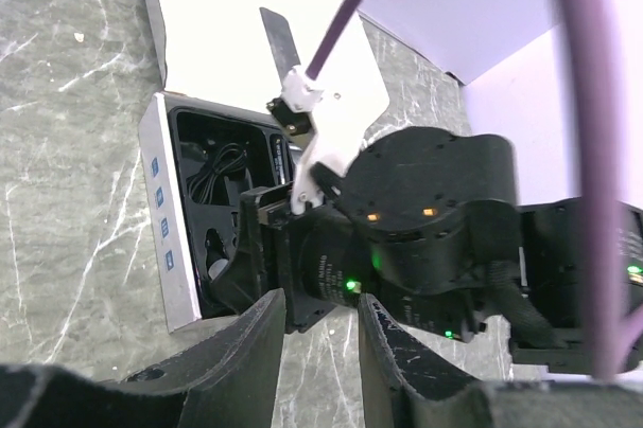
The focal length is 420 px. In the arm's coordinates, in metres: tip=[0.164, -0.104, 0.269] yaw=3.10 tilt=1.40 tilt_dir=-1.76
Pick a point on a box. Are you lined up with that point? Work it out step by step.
Box: pixel (183, 228)
Where the gripper would land if lowered straight down: (109, 380)
Gap right in the image ≈ 0.011 m
Gap up in the image ≈ 0.116 m
Image right, in the arm's axes = (cos(yaw), sin(yaw)) = (cos(3.10), sin(3.10)) = (-0.999, 0.042)
Image up, in the arm's axes = (-sin(yaw), cos(yaw)) = (-0.042, -0.999)
Move = gap right × image right + gap up × image up = 0.011 × (-0.999, 0.042) + 0.116 × (-0.042, -0.999) = (-0.016, -0.115) m
Target = tip + move = (0.164, -0.104) + (-0.016, -0.115) = (0.148, -0.219) m
Length of the move = √((-0.016)² + (-0.115)²) = 0.116 m
Lined up (within 0.02 m)? 0.116 ≥ 0.02, so no
